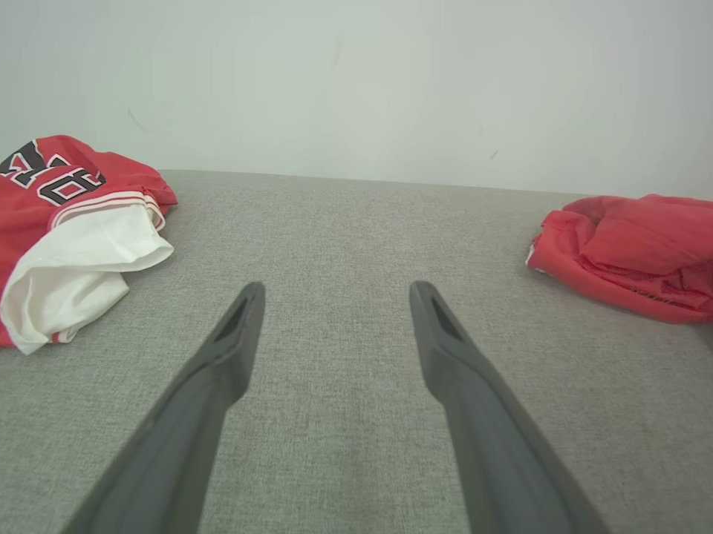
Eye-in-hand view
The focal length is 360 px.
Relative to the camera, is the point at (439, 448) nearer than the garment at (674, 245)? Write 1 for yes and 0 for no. 1
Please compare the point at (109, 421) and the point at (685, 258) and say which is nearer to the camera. the point at (109, 421)
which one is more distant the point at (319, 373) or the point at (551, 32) the point at (551, 32)
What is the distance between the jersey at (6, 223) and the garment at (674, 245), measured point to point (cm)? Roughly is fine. about 44 cm
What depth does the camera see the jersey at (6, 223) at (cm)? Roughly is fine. about 22 cm
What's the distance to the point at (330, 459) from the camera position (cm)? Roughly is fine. about 16 cm
